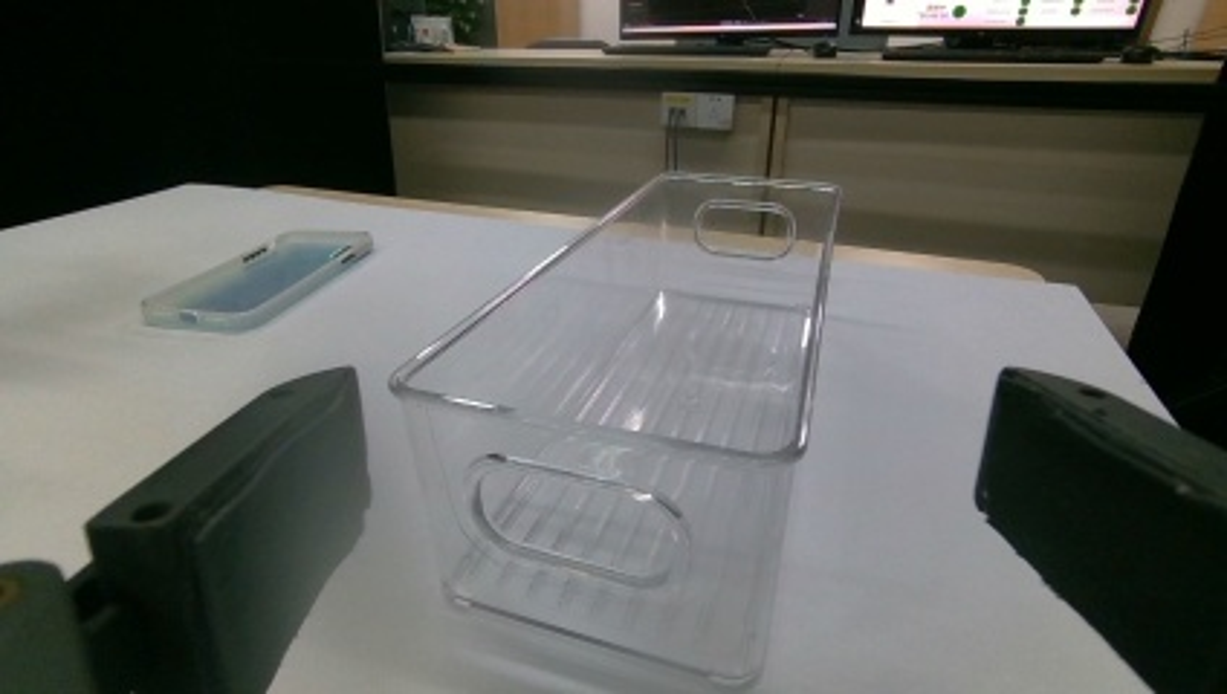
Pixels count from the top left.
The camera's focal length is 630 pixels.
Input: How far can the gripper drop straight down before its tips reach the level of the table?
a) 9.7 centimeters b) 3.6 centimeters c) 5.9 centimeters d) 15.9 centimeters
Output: a)
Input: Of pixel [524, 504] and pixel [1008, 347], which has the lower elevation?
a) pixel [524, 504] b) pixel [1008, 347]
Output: b)
